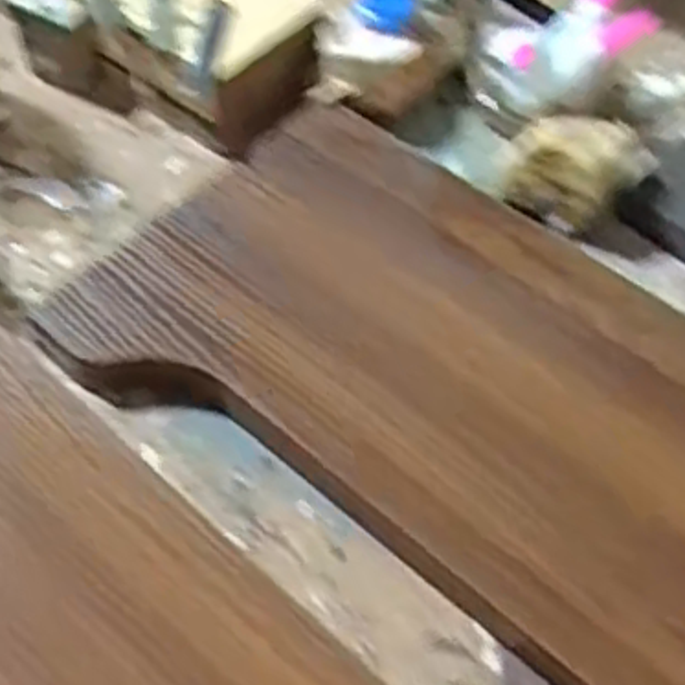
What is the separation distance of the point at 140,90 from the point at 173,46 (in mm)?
50

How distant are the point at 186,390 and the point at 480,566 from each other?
180mm

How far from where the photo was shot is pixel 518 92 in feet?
2.296

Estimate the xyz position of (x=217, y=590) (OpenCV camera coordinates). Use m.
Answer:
(-0.052, 0.102, 0.435)

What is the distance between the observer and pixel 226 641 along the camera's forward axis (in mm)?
422

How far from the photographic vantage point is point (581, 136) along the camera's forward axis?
64.5 cm

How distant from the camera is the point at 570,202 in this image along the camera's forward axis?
2.218 ft

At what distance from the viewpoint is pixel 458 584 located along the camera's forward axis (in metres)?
0.541

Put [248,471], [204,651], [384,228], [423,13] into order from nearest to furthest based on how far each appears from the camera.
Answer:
[204,651] < [248,471] < [384,228] < [423,13]

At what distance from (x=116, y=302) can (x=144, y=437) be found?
0.256 ft

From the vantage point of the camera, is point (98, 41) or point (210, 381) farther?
point (98, 41)

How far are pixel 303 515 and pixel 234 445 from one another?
2.05 inches

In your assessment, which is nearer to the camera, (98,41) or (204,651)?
(204,651)

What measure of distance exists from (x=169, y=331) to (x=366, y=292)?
11.4cm

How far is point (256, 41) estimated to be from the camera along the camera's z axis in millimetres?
674

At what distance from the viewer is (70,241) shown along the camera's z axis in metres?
0.648

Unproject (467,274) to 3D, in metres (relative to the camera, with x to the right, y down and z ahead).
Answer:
(0.070, -0.039, 0.599)

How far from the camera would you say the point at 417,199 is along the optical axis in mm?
656

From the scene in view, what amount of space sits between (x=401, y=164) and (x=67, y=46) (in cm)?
24.4

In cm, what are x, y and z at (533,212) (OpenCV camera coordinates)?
(12.2, -8.5, 68.4)

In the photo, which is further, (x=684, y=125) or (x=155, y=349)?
(x=684, y=125)

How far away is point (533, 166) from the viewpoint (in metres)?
0.659

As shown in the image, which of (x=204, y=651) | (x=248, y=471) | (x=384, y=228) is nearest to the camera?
(x=204, y=651)
